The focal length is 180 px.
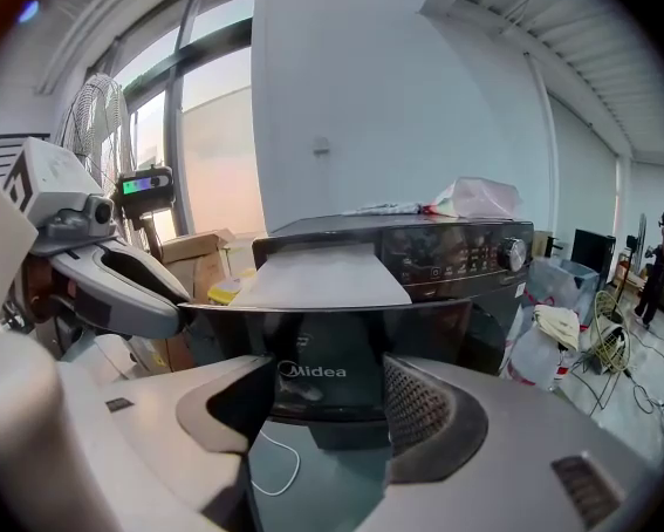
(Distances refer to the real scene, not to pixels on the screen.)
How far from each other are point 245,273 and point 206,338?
1.05 metres

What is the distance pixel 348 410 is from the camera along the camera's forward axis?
0.337 ft

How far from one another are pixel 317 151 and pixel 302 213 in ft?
1.19

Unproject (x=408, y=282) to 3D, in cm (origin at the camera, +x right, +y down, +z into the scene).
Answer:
(12.5, 2.8, 27.9)

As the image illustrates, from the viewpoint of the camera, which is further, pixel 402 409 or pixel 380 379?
pixel 380 379

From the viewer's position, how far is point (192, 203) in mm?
1327

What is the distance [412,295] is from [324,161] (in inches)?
35.78

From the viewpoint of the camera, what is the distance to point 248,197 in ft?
4.25

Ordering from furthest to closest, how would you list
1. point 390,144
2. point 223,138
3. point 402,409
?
point 223,138 → point 390,144 → point 402,409

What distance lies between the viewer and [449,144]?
84.1cm

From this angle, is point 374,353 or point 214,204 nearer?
point 374,353

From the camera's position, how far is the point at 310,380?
0.10 m

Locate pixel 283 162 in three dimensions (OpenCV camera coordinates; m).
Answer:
(-0.270, -0.591, 0.912)

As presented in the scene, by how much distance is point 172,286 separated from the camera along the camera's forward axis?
11.8 centimetres

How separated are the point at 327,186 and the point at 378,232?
2.654ft

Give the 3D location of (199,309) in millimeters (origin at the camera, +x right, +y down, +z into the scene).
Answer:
(-86, 28, 98)

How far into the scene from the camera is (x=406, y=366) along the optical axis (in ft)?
0.24

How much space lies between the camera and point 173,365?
27.46 inches

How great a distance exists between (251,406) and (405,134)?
3.985 ft

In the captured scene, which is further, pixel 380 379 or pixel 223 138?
pixel 223 138

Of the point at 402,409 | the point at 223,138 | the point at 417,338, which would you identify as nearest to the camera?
the point at 402,409

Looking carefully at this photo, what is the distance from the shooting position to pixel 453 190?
325 mm

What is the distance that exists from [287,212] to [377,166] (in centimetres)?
58.0
